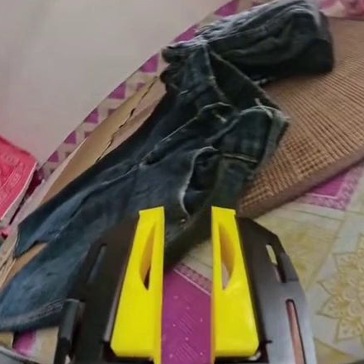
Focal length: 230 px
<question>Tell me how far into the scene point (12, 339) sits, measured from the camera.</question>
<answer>47 centimeters</answer>
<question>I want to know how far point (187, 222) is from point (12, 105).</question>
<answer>355 centimeters</answer>
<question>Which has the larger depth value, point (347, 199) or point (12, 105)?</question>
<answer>point (12, 105)</answer>
